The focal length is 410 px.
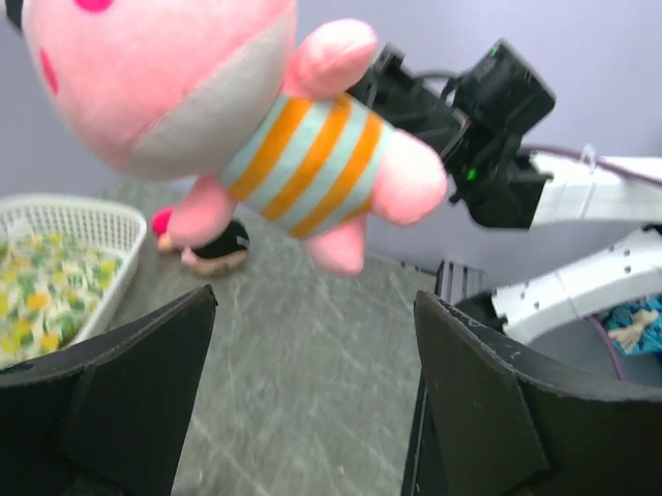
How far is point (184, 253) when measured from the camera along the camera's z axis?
650 millimetres

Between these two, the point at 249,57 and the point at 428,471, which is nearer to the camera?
the point at 249,57

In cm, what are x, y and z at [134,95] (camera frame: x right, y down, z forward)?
(-6.5, -5.2, 13.5)

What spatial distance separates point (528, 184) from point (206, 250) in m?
0.477

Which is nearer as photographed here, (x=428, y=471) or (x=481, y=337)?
(x=481, y=337)

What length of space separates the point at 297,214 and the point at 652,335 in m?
0.752

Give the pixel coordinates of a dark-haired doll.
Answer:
[207, 243]

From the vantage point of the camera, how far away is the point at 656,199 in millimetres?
381

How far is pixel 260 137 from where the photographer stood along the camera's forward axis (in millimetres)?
165

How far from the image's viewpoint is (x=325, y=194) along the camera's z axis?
181 millimetres

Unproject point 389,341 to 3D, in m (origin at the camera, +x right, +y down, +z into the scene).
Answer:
(0.096, 0.145, 0.648)

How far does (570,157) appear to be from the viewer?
0.388 metres

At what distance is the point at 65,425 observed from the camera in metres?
0.068

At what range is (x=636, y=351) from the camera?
2.270 ft

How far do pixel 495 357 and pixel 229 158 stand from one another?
12.9 centimetres

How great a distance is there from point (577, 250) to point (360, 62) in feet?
2.467

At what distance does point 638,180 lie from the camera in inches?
14.56
